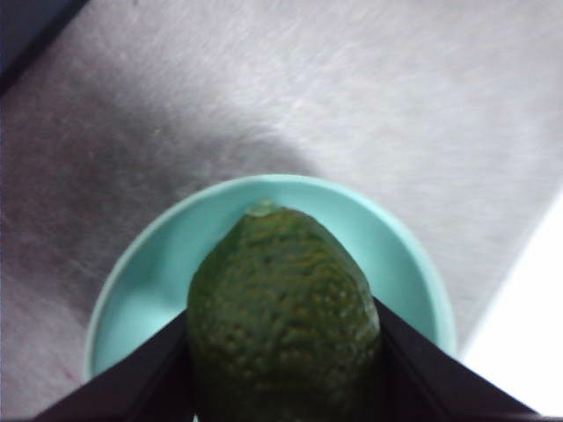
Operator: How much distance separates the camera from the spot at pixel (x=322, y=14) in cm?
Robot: From the lens, the spot at pixel (x=322, y=14) is about 20.2 cm away.
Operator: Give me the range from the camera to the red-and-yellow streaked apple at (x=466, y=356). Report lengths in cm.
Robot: I can't tell, because I don't see any red-and-yellow streaked apple.
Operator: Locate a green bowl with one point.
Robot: (x=396, y=255)
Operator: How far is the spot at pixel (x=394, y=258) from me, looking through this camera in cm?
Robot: From the viewpoint of this photo, the spot at pixel (x=394, y=258) is 16.2 cm away.
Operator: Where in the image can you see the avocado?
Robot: (x=283, y=333)
